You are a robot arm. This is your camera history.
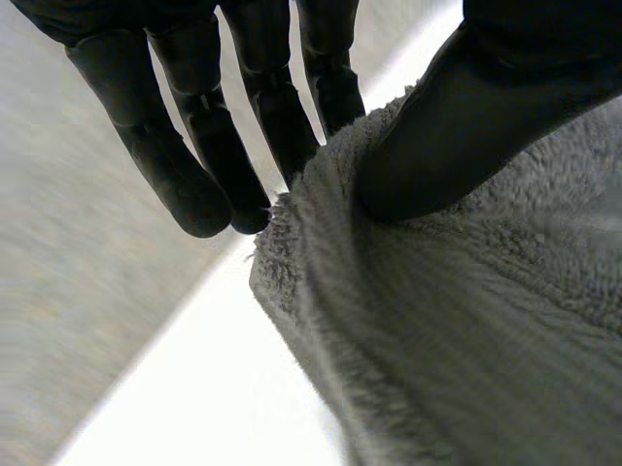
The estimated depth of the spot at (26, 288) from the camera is fifty centimetres.
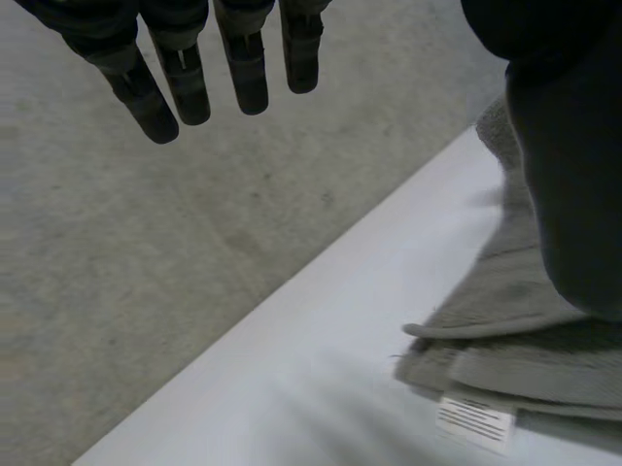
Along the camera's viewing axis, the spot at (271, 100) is sixty-seven centimetres out.
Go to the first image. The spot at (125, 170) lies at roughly fifty-five centimetres from the camera.
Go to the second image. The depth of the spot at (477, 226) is forty-one centimetres.
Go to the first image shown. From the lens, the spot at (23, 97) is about forty-eight centimetres away.
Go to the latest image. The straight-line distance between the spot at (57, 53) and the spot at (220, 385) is fifty-one centimetres.
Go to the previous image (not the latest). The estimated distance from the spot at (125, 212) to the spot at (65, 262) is ten centimetres.
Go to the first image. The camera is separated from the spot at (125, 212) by fifty-six centimetres.
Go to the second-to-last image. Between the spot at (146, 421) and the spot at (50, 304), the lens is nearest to the spot at (146, 421).
